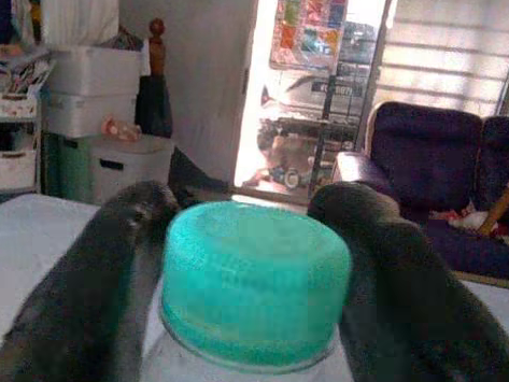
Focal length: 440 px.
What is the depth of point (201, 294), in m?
0.06
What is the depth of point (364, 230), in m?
0.08
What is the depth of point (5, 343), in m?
0.06
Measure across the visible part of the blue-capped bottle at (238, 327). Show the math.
Physical size: about 2.8 cm
Opposite edges: (164, 321), (333, 336)
Size in the image = sqrt((333 - 164)^2 + (336 - 321)^2) = 170 px
